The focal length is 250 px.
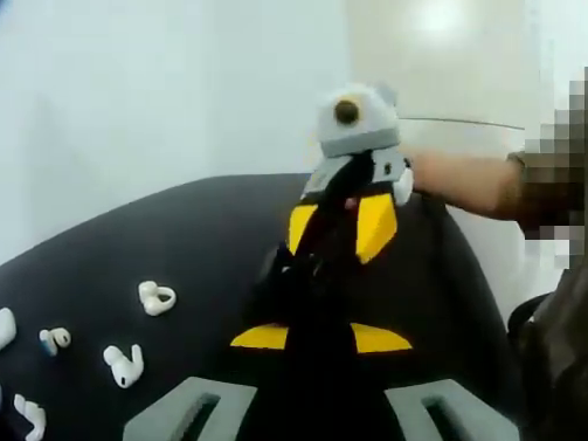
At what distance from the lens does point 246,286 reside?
0.579ft

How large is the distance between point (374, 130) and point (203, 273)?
19.2 cm

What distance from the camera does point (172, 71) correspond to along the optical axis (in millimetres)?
596

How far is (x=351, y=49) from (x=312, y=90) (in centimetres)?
15.7

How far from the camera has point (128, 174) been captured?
1.775 ft

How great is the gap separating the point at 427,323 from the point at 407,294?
0.033 metres

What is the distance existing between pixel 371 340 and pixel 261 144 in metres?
0.698

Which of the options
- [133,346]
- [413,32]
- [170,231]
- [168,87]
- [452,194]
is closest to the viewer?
[133,346]

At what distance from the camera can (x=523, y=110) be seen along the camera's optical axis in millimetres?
384

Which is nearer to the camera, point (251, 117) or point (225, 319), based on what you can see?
point (225, 319)

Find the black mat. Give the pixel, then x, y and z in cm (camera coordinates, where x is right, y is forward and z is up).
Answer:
[174, 238], at (-14.8, 28.1, -2.2)

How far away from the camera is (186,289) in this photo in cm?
17.4

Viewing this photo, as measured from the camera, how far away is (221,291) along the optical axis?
6.70 inches

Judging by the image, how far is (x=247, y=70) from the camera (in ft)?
2.126

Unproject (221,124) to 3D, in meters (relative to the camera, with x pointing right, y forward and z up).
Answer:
(-0.244, 0.745, 0.309)

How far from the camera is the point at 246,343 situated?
0.085 meters

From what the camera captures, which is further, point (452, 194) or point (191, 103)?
point (191, 103)

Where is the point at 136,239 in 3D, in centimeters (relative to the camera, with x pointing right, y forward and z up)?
(-21.4, 28.4, -2.7)
